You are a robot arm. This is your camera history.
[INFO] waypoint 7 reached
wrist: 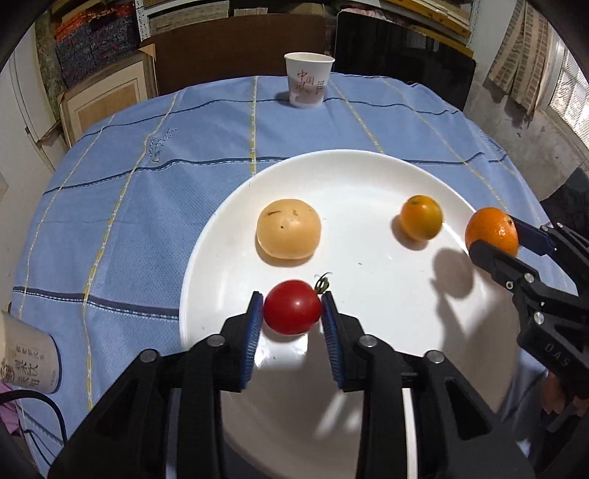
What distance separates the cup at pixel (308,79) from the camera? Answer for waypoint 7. 10.1 inches
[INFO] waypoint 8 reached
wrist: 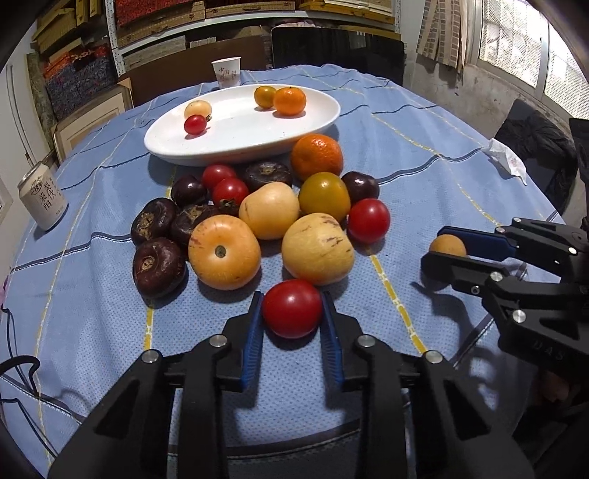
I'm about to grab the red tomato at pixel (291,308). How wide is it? 1.2 inches
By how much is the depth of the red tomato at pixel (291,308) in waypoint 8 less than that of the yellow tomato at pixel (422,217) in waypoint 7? 1.8 inches
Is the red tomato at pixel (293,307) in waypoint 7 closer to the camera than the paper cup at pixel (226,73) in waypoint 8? Yes
